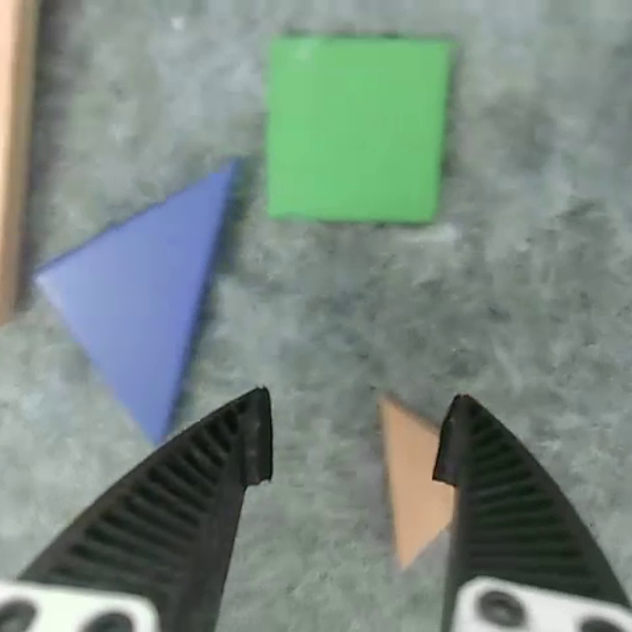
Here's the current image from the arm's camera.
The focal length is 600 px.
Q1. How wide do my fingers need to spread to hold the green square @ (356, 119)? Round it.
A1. It measures about 4 centimeters.

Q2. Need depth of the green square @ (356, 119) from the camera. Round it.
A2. Around 12 centimeters.

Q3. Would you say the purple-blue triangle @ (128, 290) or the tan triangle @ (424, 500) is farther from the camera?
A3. The tan triangle, I'd say.

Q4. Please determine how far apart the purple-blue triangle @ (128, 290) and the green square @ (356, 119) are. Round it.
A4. That's roughly 6 centimeters.

